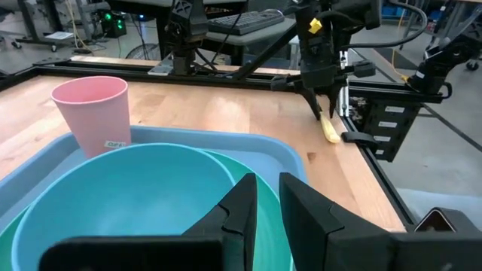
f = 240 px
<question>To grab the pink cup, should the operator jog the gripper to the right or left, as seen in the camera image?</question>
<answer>left</answer>
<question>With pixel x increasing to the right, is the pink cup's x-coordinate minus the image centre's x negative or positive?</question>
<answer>negative</answer>
